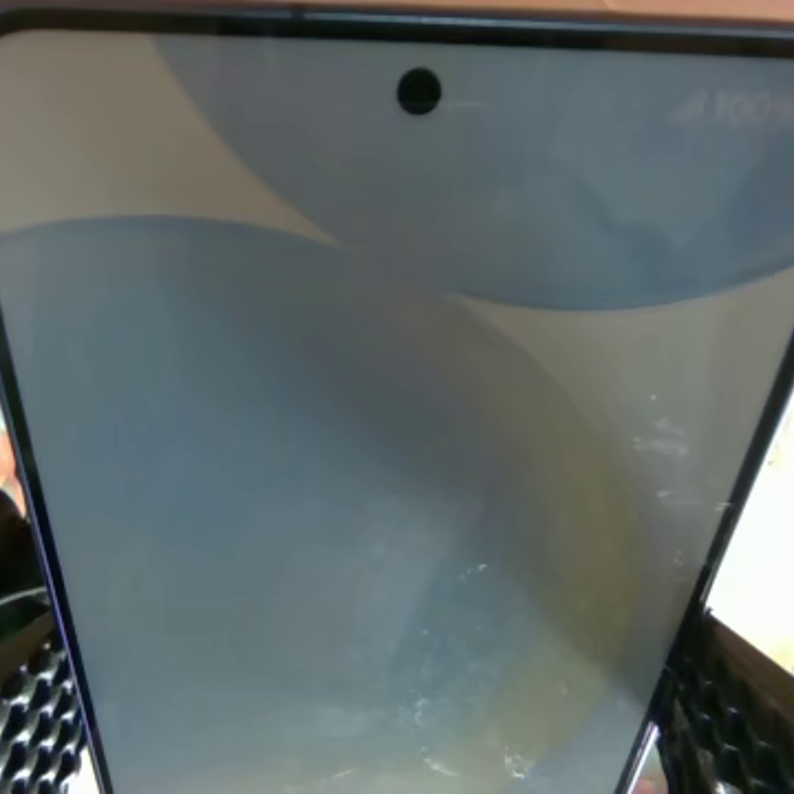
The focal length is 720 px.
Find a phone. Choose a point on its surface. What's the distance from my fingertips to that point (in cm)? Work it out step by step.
Where the fingertips would meet: at (345, 652), depth ≈ 9.5 cm
Phone: at (406, 256), depth ≈ 6.3 cm
Forward = object depth − fingertip depth = 6.3 − 9.5 = -3.2 cm
Right of the fingertips ≈ 0.6 cm
Down from the fingertips ≈ -4.6 cm
Straight-line distance = √(forward² + right² + down²) = √((-3.2)² + 0.6² + (-4.6)²) = 5.6 cm
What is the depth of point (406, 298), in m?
0.065
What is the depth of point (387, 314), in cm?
6.5
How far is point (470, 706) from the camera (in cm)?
8.9
